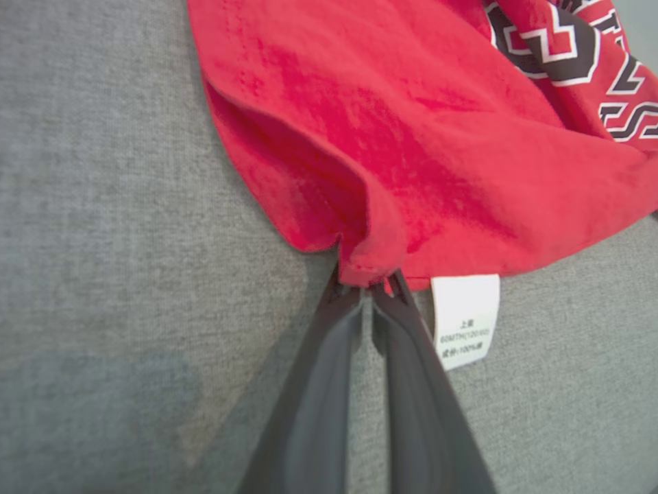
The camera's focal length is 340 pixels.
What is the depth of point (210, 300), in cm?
8.2
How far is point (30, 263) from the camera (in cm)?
6.7
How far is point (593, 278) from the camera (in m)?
0.16
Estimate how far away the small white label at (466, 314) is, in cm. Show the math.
True size ≈ 2.9 cm
Opposite edges: (465, 276), (469, 362)
Size in pixels = √((469 - 465)² + (362 - 276)²) = 86 px
Depth = focal length × true size / size in pixels = 340 × 2.9 / 86 = 11.5 cm
